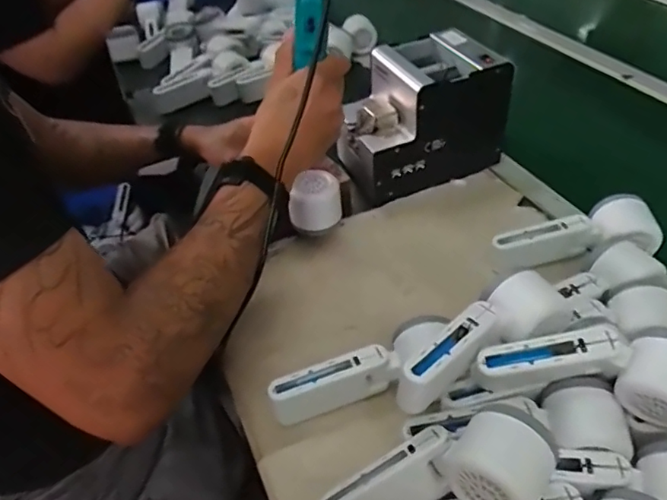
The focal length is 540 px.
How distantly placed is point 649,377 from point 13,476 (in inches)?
28.11

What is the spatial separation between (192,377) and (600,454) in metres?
0.301

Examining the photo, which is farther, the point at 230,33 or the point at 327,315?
the point at 230,33

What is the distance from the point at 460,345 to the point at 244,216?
20.7 centimetres

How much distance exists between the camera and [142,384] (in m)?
0.374

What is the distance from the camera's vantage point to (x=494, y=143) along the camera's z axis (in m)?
0.660

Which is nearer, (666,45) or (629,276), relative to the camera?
(629,276)

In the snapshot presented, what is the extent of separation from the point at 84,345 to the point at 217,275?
0.362 feet

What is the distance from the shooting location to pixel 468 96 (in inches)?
23.62

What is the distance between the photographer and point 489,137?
0.650 m

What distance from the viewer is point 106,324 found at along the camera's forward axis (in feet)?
1.173

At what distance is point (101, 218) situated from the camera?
117.7 centimetres

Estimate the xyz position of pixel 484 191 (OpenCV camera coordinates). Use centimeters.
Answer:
(18.2, -7.0, 64.9)

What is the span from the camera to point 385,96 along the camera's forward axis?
25.49 inches

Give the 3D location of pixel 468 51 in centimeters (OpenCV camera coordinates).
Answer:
(15.9, -23.5, 63.7)

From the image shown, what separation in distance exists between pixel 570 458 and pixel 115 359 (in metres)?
0.325

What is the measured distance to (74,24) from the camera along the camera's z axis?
2.836 feet

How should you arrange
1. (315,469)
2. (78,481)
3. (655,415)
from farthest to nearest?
1. (78,481)
2. (315,469)
3. (655,415)

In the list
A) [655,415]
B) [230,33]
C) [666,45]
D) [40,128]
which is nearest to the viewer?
[655,415]

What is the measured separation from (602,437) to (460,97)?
37.2cm

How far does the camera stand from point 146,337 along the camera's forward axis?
37.6 cm

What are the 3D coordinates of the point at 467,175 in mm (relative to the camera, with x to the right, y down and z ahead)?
(168, -93, 677)
